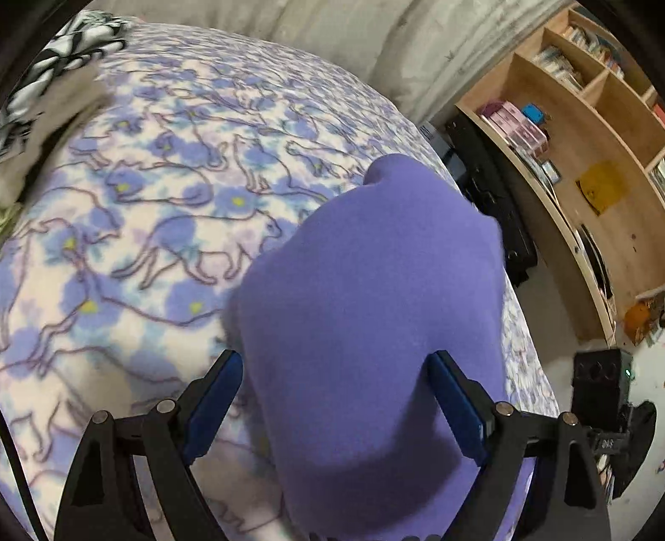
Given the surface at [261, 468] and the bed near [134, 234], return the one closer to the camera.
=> The surface at [261, 468].
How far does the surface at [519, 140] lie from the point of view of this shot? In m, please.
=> 0.849 m.
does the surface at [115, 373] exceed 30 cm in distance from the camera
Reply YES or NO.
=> NO.
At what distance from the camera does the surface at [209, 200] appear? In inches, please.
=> 9.0 in.
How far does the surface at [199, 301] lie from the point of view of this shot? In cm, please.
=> 17.8 cm.
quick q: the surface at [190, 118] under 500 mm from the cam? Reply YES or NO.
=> YES.
